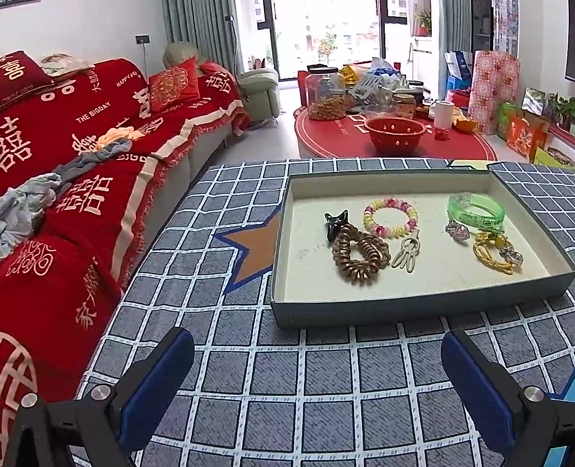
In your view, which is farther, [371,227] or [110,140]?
[110,140]

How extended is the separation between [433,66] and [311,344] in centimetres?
385.0

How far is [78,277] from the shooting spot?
63.5 centimetres

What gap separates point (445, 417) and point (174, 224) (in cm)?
37.1

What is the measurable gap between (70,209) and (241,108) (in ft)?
5.526

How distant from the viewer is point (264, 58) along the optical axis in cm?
400.7

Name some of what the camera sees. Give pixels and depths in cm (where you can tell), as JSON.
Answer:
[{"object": "beige clip", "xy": [407, 252], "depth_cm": 27.6}, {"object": "red-covered sofa", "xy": [49, 132]}, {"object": "shallow grey-green tray", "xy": [413, 311], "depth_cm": 20.8}, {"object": "small silver charm", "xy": [457, 231], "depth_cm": 28.2}, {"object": "brown coiled bracelet", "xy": [356, 255]}, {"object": "pastel bead bracelet", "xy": [390, 216]}]

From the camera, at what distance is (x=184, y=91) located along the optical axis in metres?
1.820

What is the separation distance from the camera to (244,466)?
0.476 ft

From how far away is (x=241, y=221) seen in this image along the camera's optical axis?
14.54 inches

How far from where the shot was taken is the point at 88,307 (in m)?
0.651

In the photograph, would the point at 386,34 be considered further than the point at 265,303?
Yes

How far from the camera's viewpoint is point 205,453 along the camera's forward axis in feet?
0.505

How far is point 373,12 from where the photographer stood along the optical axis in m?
3.426

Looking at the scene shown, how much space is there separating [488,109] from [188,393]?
2764mm

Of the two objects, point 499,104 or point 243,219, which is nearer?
point 243,219

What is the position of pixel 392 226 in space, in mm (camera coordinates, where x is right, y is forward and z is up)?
(116, 315, 9)

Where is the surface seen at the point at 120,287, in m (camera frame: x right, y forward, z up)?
(-0.525, 0.808, -0.160)
